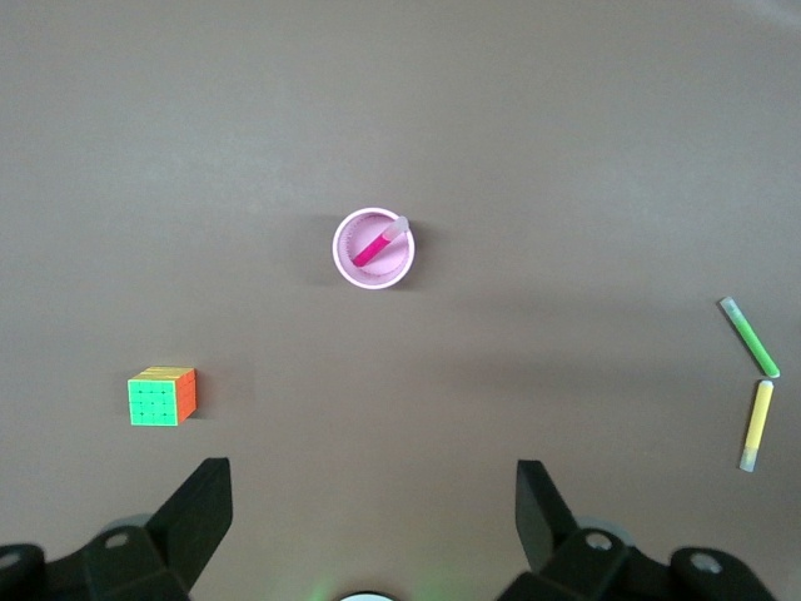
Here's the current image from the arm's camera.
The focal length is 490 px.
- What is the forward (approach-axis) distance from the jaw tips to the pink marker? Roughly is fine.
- Approx. 15 inches
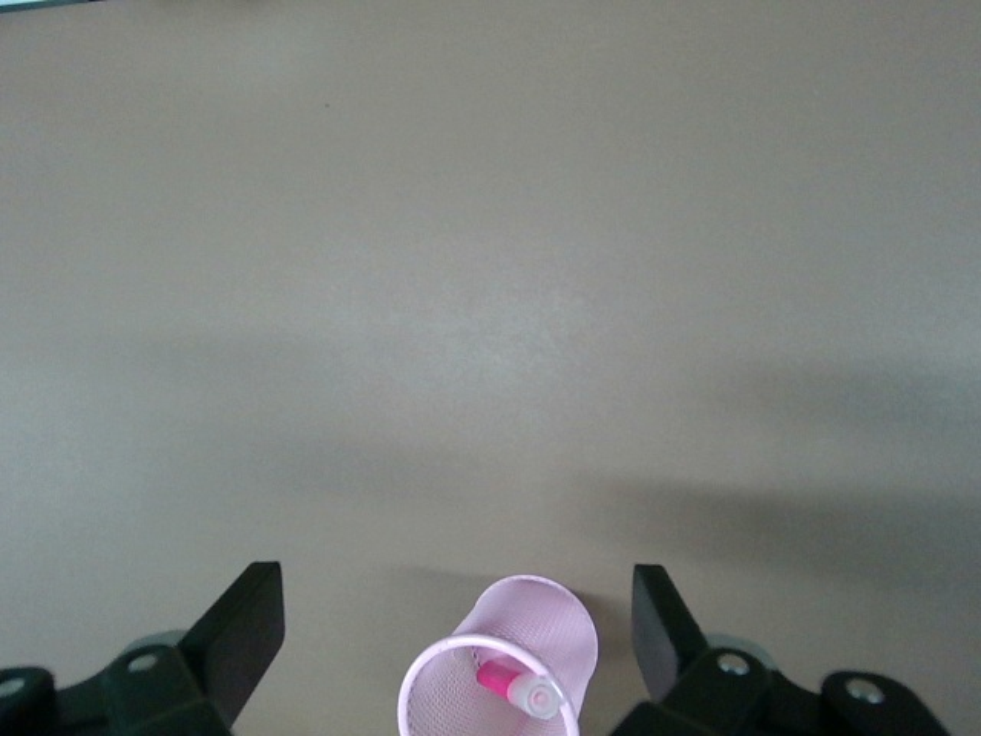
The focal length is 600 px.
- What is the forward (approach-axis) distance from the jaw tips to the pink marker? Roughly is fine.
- Approx. 5 inches
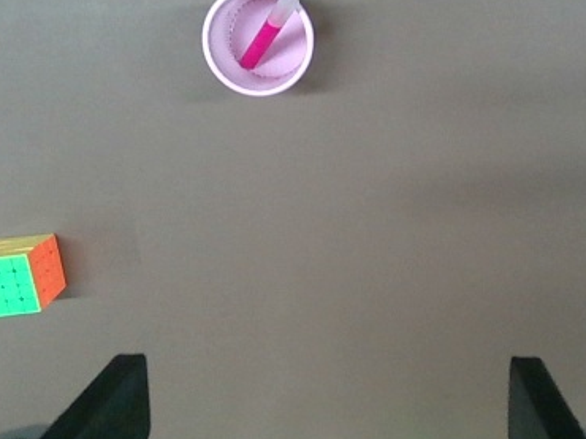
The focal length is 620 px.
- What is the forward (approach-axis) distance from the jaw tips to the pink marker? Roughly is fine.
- Approx. 13 inches
